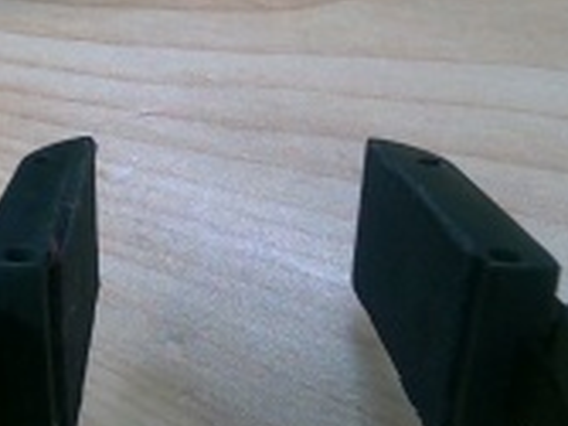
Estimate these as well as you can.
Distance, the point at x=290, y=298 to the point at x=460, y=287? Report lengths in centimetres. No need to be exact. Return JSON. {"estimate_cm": 5}
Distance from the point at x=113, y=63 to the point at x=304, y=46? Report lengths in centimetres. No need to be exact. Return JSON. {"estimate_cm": 4}
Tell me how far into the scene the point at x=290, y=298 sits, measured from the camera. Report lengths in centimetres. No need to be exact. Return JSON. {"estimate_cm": 12}
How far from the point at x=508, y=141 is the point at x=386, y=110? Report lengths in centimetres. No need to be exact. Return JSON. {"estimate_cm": 2}
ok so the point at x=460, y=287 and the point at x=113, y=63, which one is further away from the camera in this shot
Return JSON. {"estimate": "point at x=113, y=63"}
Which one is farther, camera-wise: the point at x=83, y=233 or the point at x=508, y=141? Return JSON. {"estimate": "point at x=508, y=141"}
